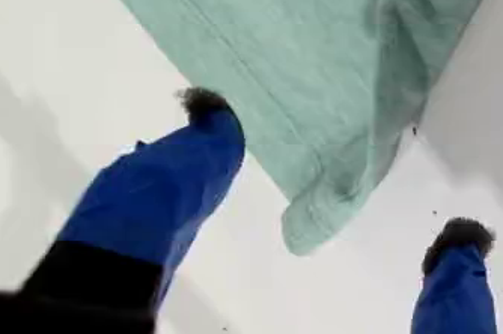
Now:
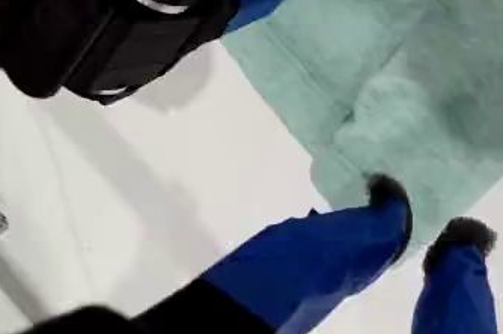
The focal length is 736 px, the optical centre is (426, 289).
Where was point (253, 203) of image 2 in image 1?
[107, 114]
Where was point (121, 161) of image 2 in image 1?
out of view
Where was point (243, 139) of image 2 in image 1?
[87, 42]
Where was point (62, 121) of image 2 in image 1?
out of view
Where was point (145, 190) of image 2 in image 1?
[8, 112]
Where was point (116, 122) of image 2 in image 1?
out of view
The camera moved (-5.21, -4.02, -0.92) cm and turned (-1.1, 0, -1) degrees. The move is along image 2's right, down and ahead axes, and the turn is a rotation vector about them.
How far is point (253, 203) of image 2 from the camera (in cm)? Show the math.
In image 1: (107, 114)
Lens distortion: small
Corrected for the turn = (107, 114) rotated by (1.1, 0, 1) degrees = (109, 93)
Disparity in x = 109 - 253 = -144 px
Pixels from centre = 109 - 426 = -317 px
Depth = (focal length * move right - pixels from centre * move ahead) / disparity = (736 * (-5.21) - (-317) * (-0.92)) / (-144) = (-3834.56 - 291.64) / (-144) = -4126.2 / (-144) = 28.7 cm
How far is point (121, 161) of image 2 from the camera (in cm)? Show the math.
In image 1: out of view, so can't triangulate
Estimated depth: about 31.6 cm
